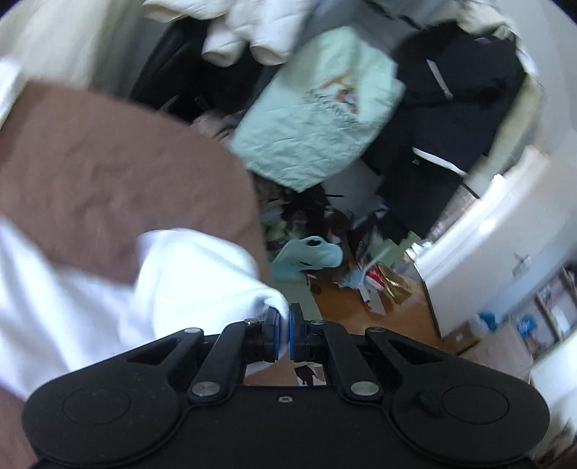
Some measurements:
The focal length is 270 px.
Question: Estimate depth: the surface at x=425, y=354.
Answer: It's 70 mm away.

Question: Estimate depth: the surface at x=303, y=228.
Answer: It's 1182 mm away.

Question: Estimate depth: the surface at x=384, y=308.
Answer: It's 1567 mm away.

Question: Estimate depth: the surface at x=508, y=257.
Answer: It's 1643 mm away.

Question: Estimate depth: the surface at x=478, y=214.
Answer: It's 1975 mm away.

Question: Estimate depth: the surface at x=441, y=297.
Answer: It's 2089 mm away.

